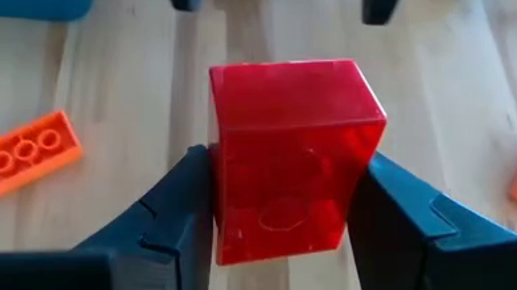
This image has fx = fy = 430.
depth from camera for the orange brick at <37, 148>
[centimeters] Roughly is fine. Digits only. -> 29
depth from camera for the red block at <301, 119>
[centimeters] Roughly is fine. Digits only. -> 8
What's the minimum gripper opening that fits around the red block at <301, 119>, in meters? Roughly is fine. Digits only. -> 0.03
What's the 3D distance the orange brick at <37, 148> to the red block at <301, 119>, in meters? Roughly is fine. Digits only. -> 0.26
